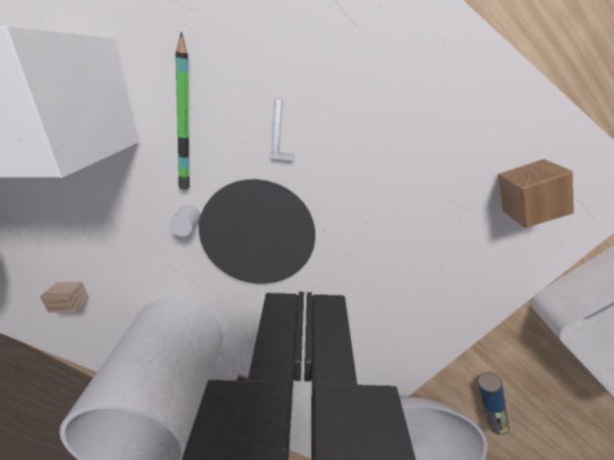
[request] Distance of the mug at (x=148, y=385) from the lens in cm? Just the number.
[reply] 21.3
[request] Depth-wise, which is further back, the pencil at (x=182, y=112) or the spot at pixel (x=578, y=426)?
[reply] spot at pixel (x=578, y=426)
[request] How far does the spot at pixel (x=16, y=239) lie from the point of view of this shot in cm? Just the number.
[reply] 26.1
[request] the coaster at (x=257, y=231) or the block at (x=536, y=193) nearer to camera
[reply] block
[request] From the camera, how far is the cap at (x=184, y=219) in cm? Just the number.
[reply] 22.8
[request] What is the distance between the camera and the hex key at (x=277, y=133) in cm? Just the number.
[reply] 21.5
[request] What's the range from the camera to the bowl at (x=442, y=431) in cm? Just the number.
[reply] 35.3
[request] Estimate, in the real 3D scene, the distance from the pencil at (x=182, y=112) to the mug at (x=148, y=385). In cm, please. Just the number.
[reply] 17.7
